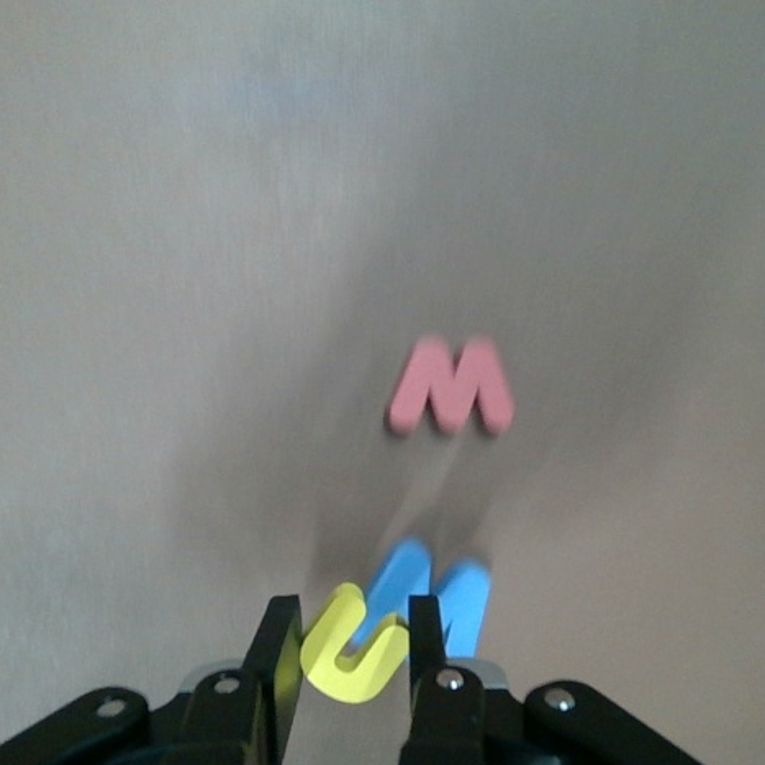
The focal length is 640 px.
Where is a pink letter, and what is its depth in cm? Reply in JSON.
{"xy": [433, 380], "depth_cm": 17.8}
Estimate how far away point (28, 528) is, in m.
0.167
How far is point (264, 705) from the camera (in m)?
0.119
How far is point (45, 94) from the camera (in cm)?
16.0
